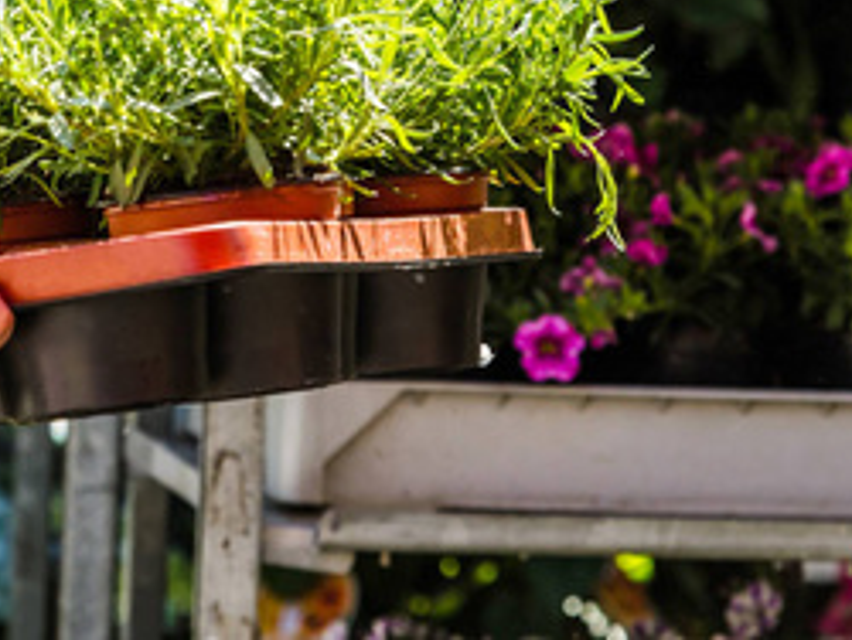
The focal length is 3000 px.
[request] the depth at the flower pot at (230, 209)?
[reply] 135.0 centimeters.
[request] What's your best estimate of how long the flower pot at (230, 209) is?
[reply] Around 10.5 centimeters, longest side.
